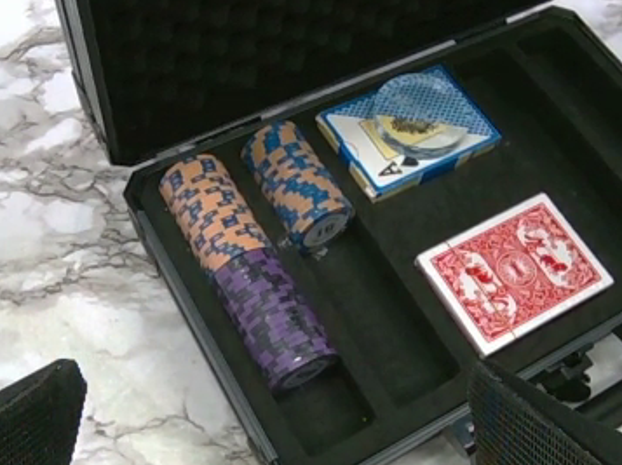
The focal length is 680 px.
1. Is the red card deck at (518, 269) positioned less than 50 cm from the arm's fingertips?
yes
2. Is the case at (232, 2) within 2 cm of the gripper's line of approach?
no
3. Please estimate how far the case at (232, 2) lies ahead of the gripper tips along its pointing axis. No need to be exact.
roughly 23 cm
